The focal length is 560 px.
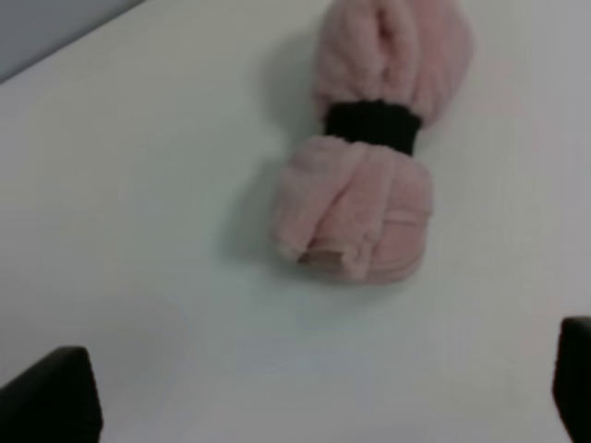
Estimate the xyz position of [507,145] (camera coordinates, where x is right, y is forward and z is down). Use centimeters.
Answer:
(14.4, 38.2, -4.9)

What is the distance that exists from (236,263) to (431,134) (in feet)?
0.534

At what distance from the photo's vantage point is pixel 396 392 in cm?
35.8

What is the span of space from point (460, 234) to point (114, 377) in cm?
25.3

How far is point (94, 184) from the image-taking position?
42.3cm

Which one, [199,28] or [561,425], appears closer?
[561,425]

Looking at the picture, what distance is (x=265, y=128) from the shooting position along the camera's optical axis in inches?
16.11

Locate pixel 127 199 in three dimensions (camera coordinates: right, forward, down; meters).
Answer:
(-0.122, 0.416, -0.013)

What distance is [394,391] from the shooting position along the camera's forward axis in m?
0.358

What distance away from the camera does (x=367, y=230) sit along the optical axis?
1.007 ft

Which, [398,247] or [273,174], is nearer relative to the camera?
[398,247]

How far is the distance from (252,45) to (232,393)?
9.93 inches

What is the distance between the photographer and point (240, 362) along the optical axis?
377mm

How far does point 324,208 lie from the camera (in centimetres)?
31.0

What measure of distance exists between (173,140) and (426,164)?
7.29 inches

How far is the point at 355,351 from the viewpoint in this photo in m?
0.367

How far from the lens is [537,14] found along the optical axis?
398mm

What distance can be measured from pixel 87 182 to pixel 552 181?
329 millimetres

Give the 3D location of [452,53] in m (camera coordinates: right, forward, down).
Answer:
(0.095, 0.340, -0.098)

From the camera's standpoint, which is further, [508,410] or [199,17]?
[199,17]

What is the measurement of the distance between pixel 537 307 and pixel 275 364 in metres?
0.171
